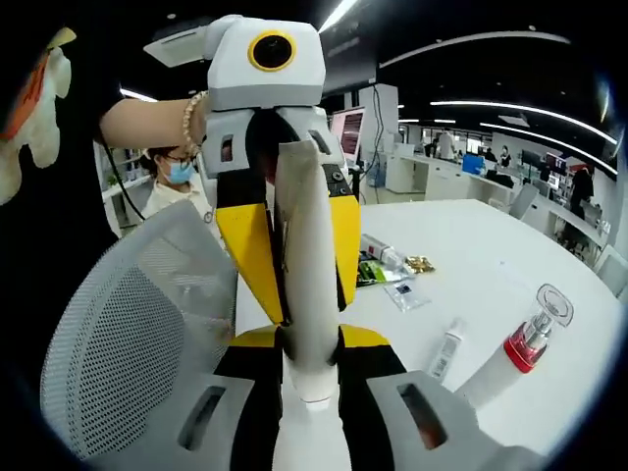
depth of the white tube at (309, 285): 67 millimeters
the small tube at (446, 351) compared to point (434, 269), nearer: the small tube at (446, 351)
closest between point (303, 112) and point (335, 227): point (335, 227)
